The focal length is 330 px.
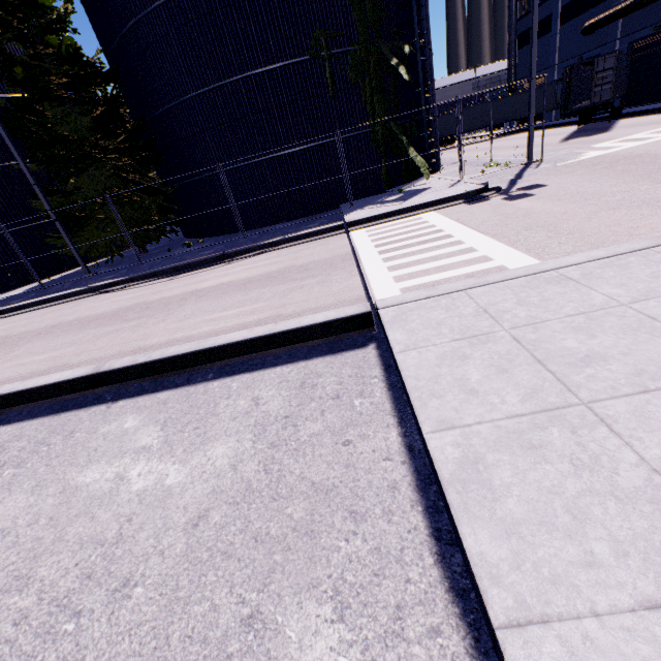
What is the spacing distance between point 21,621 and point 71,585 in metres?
0.30

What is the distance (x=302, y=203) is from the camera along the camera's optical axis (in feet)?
53.0

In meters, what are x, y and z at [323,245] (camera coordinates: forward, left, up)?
(10.63, 0.22, 2.74)

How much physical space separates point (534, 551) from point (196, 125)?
1861cm

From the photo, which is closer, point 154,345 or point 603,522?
point 603,522

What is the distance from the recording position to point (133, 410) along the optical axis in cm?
495

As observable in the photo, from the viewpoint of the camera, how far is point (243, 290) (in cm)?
834

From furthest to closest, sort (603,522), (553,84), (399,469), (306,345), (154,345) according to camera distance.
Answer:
1. (553,84)
2. (154,345)
3. (306,345)
4. (399,469)
5. (603,522)

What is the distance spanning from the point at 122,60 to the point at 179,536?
21190 millimetres

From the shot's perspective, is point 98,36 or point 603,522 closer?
point 603,522

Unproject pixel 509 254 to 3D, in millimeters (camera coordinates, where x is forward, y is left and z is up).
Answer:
(6254, -3391, 1436)

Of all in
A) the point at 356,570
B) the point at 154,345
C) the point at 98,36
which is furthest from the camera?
the point at 98,36

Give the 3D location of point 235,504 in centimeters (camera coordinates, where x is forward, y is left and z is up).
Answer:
(302, 86, -159)

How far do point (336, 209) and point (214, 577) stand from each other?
52.8ft

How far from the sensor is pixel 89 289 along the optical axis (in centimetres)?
1265

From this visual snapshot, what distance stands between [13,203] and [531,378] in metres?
25.9

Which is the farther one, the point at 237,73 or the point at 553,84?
the point at 553,84

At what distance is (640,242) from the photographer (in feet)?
15.5

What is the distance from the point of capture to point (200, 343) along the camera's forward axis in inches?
209

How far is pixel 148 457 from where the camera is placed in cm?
393

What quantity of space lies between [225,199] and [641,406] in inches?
694

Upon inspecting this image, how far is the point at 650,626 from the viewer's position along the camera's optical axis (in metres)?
1.45

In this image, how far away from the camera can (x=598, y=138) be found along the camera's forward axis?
16.9 metres
